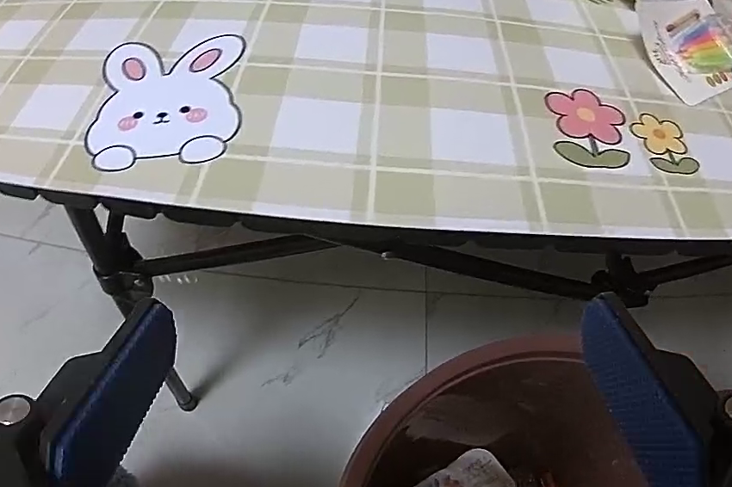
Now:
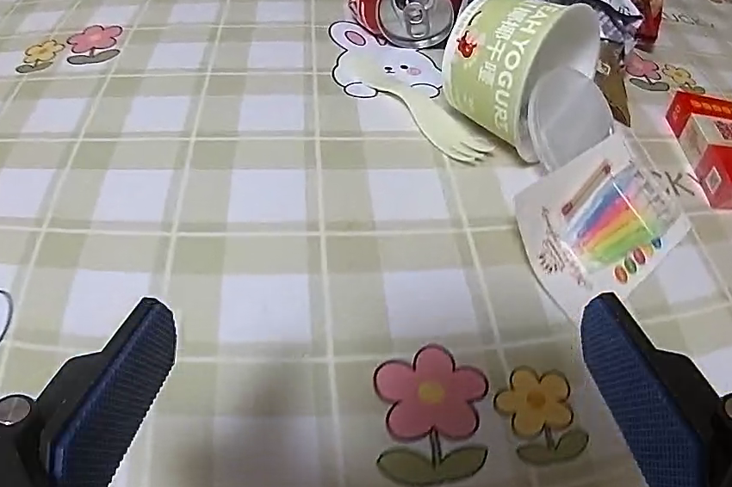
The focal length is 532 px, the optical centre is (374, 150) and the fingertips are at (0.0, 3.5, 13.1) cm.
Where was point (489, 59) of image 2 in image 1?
out of view
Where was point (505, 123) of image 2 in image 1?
out of view
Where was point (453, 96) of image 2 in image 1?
out of view
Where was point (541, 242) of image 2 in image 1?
[654, 42]
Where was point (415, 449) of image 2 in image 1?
[579, 144]
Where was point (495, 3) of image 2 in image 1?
out of view
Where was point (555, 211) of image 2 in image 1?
[662, 27]
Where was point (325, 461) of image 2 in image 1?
[516, 141]
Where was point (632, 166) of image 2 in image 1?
[715, 17]
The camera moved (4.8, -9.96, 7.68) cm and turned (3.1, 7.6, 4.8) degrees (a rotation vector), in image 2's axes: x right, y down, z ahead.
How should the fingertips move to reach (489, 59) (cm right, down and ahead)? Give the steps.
Match in image 1: out of view, so can't triangulate
Depth ~ 24.8 cm
Right of the camera ~ 5.5 cm
Down from the camera ~ -4.3 cm
From the fingertips = (right, down, depth) - fingertips = (5.5, -4.3, 24.8) - (0.0, 3.5, 13.1) = (5.5, -7.8, 11.7) cm
If I closed now, would that point be between the fingertips? no
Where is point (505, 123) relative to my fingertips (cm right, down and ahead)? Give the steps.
Match in image 1: out of view, so can't triangulate
Depth ~ 25.2 cm
Right of the camera ~ 6.4 cm
Down from the camera ~ -1.3 cm
From the fingertips = (right, down, depth) - fingertips = (6.4, -1.3, 25.2) - (0.0, 3.5, 13.1) = (6.4, -4.8, 12.1) cm
If I closed now, would that point be between the fingertips? no
